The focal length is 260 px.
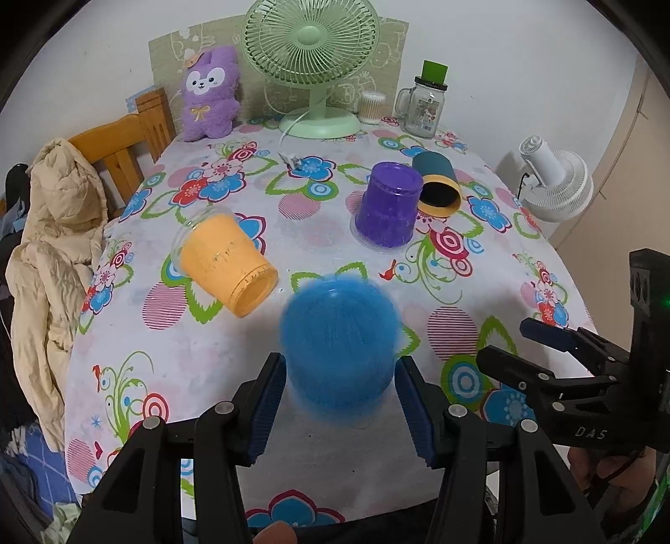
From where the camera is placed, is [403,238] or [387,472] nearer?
[387,472]

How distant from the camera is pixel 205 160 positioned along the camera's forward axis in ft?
1.24

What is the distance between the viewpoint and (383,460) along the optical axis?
0.17 metres

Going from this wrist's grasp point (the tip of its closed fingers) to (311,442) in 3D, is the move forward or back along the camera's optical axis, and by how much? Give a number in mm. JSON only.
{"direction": "forward", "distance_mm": 40}

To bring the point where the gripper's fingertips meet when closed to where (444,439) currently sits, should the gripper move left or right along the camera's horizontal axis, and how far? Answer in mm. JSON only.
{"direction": "right", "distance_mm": 33}

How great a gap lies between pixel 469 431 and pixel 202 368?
8.08 inches

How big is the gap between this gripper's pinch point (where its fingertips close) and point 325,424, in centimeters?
8.3

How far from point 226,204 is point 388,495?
0.37m

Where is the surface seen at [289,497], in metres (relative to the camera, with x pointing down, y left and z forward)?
(0.152, 0.035, 0.144)

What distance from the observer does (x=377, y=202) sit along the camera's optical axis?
0.24 metres

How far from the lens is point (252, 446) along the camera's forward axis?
6.5 centimetres

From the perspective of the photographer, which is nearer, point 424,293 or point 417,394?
point 417,394

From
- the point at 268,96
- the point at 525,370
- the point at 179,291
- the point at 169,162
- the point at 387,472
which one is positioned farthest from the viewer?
the point at 268,96

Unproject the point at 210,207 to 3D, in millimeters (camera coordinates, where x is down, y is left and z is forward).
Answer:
(-115, 172, 304)

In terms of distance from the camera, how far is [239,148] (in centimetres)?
39.7

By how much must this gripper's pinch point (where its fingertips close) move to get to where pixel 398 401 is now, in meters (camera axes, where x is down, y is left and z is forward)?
(0.054, -0.050, 0.061)

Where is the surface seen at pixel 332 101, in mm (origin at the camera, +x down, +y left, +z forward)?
(-469, 13, 506)

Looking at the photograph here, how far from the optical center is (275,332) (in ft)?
0.72

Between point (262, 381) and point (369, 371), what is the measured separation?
50 millimetres

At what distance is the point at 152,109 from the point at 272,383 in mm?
660

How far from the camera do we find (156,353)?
194 mm

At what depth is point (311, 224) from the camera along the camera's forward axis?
29.3 cm

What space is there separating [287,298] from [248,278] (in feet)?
0.19

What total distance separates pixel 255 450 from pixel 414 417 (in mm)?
57

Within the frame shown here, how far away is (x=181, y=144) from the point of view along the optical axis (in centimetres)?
42.3

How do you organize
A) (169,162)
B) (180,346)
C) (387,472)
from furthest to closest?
(169,162) > (180,346) > (387,472)

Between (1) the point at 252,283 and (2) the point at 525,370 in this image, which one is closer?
(2) the point at 525,370
